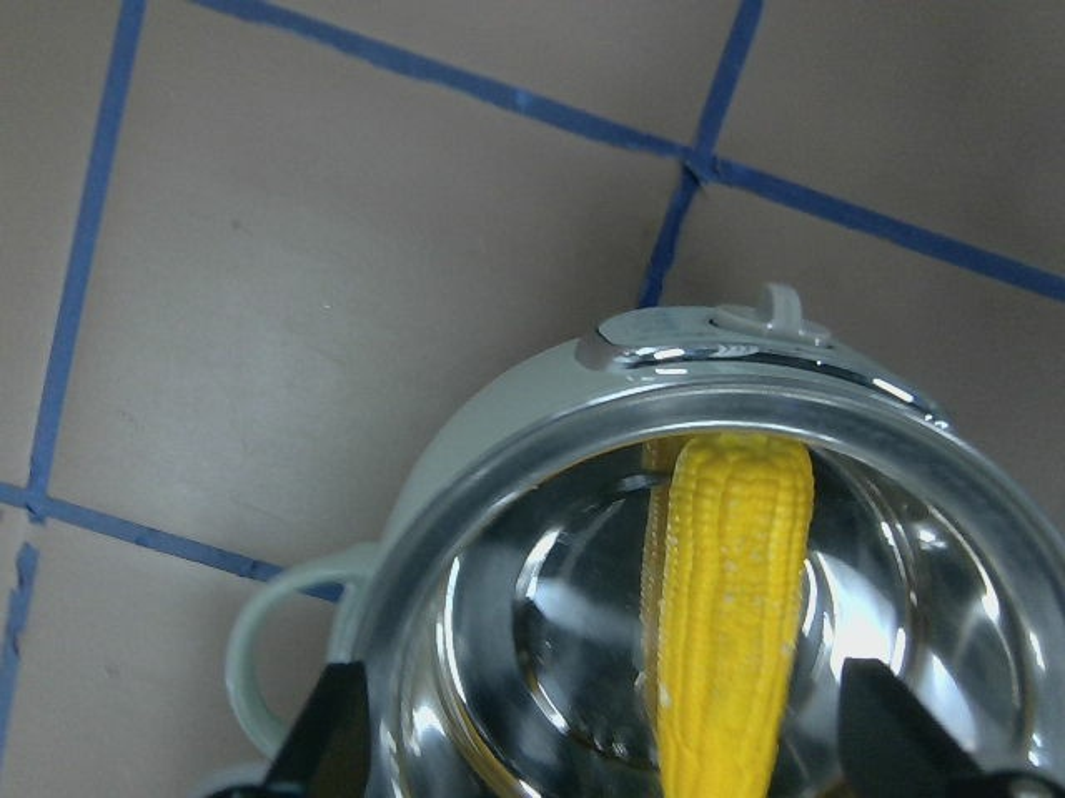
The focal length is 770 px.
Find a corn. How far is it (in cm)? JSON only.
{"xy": [741, 491], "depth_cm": 25.2}
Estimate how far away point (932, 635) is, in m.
0.290
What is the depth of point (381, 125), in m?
0.334
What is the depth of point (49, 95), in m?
0.334
